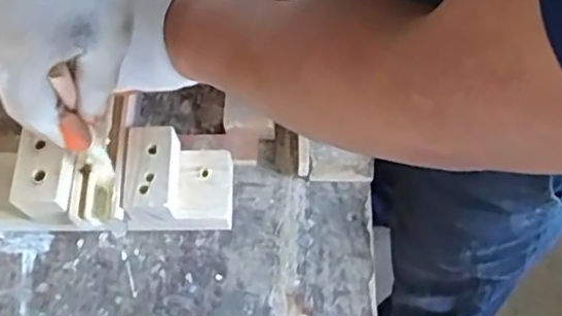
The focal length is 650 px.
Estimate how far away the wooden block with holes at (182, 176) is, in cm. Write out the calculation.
Opposite edges: (122, 179), (233, 179)
True size: about 9.1 cm
Size in the image = 233 - 122 = 111 px
Depth = focal length * true size / size in the image = 650 * 9.1 / 111 = 53.3 cm
